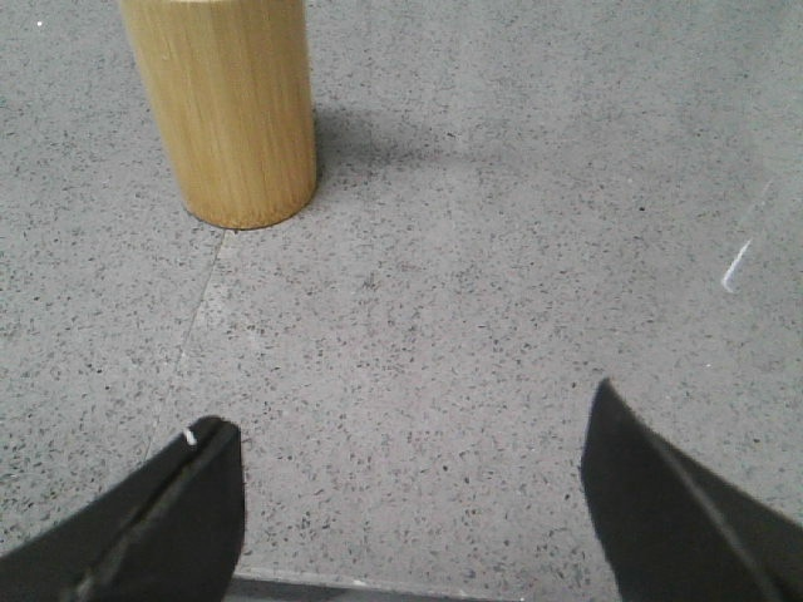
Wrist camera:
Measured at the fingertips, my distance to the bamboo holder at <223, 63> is 21 centimetres.
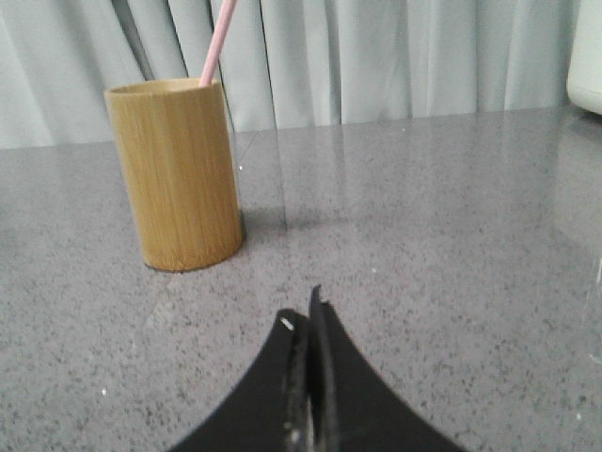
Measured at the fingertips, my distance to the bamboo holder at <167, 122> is 23 centimetres.
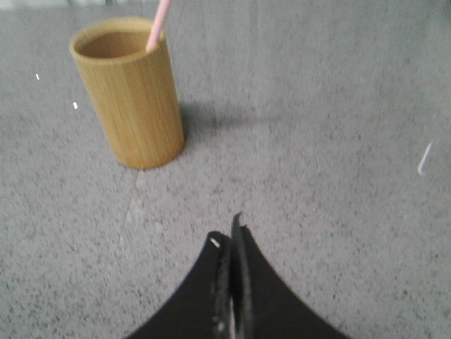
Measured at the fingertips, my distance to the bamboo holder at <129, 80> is 21 centimetres.
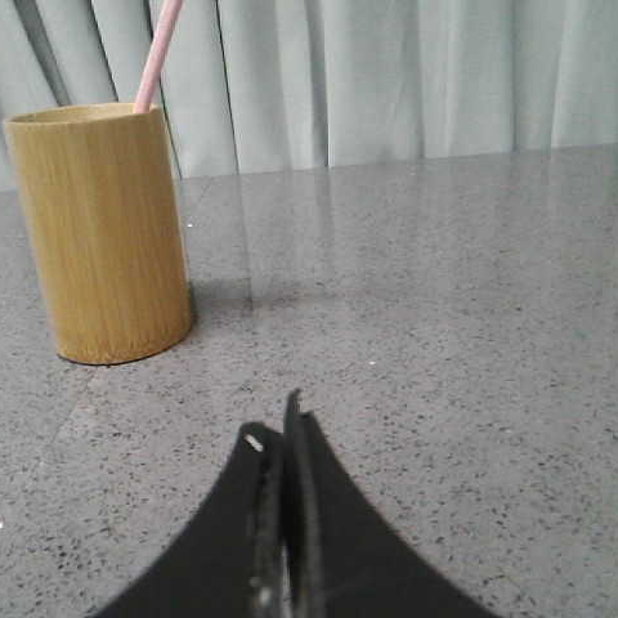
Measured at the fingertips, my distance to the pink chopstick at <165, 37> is 25 centimetres.
